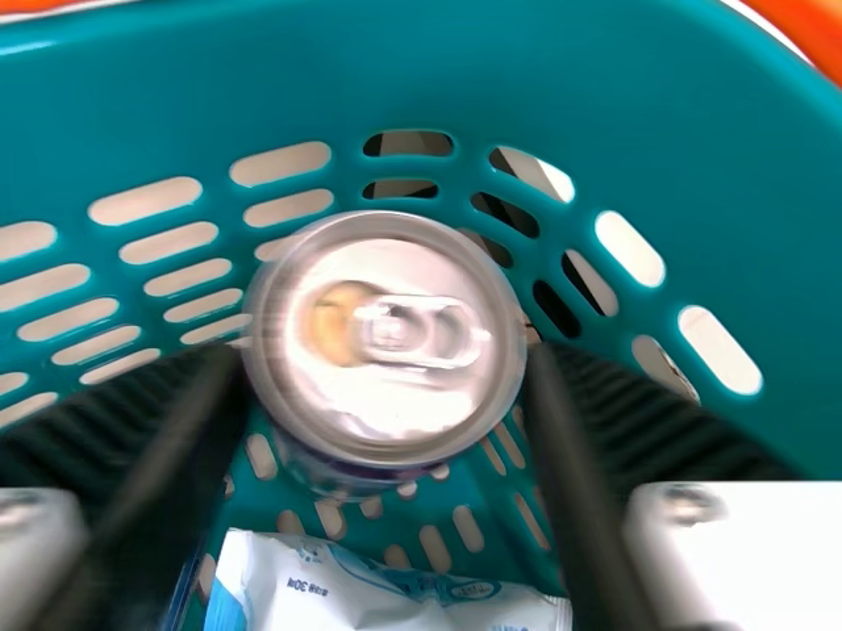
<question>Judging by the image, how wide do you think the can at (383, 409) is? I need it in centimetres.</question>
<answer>5.7 centimetres</answer>
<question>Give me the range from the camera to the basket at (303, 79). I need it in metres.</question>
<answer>0.111 metres</answer>
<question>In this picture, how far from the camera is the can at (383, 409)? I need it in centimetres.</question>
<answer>9.9 centimetres</answer>
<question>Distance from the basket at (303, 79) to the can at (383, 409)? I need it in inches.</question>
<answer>2.9 inches</answer>
